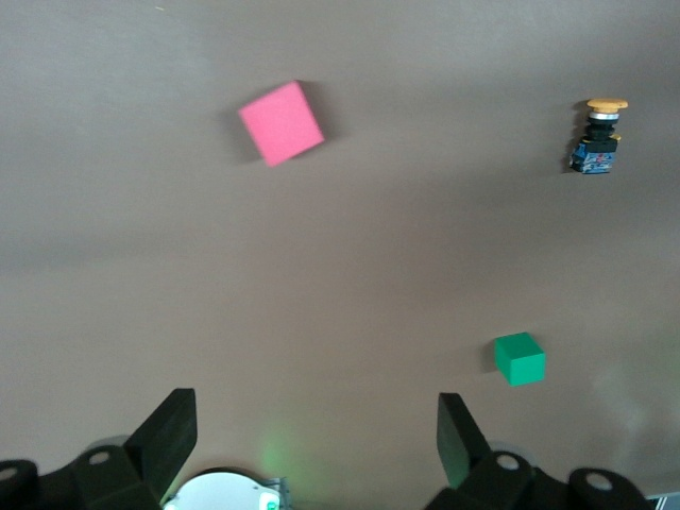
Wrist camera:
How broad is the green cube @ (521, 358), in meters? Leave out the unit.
0.066

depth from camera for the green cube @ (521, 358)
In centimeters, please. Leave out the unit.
56.2

